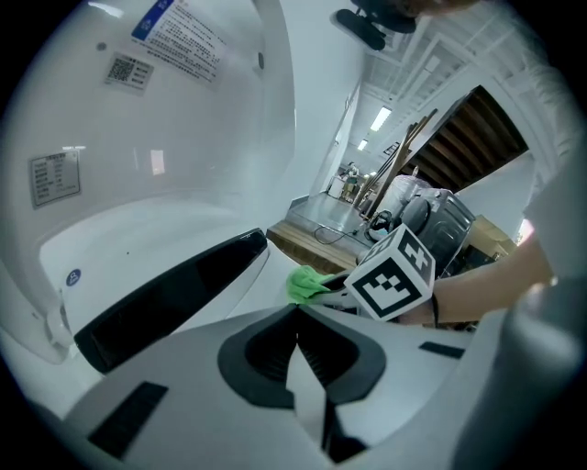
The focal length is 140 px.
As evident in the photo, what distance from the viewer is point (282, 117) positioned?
22.6 cm

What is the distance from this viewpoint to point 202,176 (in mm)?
169

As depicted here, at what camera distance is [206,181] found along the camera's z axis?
180 millimetres

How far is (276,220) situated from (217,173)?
2.995 ft

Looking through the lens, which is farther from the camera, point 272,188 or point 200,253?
point 272,188

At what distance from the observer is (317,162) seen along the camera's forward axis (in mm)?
1482

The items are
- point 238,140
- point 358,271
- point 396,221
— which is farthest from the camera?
point 396,221

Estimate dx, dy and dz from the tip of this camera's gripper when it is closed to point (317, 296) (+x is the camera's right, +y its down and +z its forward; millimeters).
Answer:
(36, 45, 111)

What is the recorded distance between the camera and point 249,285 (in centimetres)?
20.3

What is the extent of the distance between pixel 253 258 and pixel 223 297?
0.274ft

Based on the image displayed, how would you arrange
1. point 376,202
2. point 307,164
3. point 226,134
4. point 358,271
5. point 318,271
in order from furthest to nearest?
point 376,202 > point 307,164 > point 318,271 > point 226,134 > point 358,271

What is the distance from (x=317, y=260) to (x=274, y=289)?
0.763 metres

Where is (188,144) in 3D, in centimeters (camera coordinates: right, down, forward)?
(-13.0, -11.8, 13.1)

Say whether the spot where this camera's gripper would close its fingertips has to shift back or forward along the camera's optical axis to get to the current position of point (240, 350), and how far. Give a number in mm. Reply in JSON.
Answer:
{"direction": "back", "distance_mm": 60}

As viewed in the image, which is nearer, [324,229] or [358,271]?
[358,271]

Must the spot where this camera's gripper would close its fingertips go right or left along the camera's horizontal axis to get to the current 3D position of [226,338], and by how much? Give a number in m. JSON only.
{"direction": "left", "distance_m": 0.041}

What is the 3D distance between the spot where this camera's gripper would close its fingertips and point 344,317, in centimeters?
4.0

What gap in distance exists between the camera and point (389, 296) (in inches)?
4.36

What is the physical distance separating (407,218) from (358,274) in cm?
182.2

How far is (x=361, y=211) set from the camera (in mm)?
3127

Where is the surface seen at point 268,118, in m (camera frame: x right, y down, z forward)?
(-0.048, -0.244, 0.230)

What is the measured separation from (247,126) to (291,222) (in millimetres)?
1071

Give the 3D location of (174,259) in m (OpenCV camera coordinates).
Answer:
(-0.123, 0.023, 0.120)

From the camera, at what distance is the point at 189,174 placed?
0.150m

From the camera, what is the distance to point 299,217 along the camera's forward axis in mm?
1261

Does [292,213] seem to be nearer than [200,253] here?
No

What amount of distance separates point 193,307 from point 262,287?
12.1 centimetres
